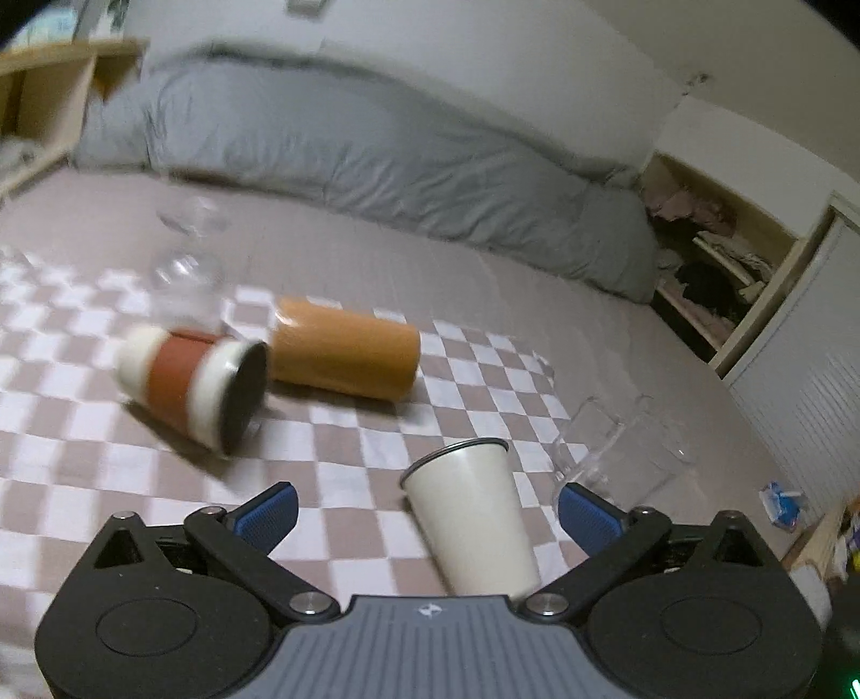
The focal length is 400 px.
Input: Looking from the bottom of the picture upward, is the orange cylinder cup seen at <344, 350> seen earlier than the cream metal cup seen at <473, 516>?
a) yes
b) no
Output: b) no
Input: Which is safer from a crop that removes the top part of the photo, the cream metal cup seen at <473, 516> or the orange cylinder cup seen at <344, 350>?
a) the cream metal cup
b) the orange cylinder cup
Output: a) the cream metal cup
